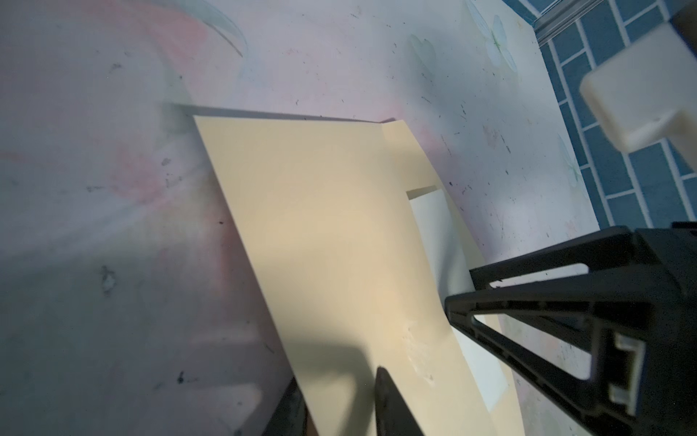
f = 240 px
Give me the range from the camera to the narrow white sheet at (434,226).
=> 15.9 cm from the camera.
How distant is the surface at (105,115) from the narrow white sheet at (434,226)?
=> I get 16.4 cm.
Between the surface at (531,180) and the surface at (350,223), which is at greater depth?
=> The surface at (531,180) is the more distant one.
Need depth of the surface at (105,115) from the camera.
=> I'd estimate 8.3 cm.
What's the range from the camera to the surface at (562,134)?
=> About 40.1 cm.
Compare the surface at (277,158) with the surface at (534,61): which one is closer to the camera?
=> Closer: the surface at (277,158)
How far away does the surface at (259,406) sit from the point where this was shot?
=> Estimated at 8.9 cm.
What's the distance between the surface at (259,406) and the surface at (531,180)?
=> I get 34.2 cm.
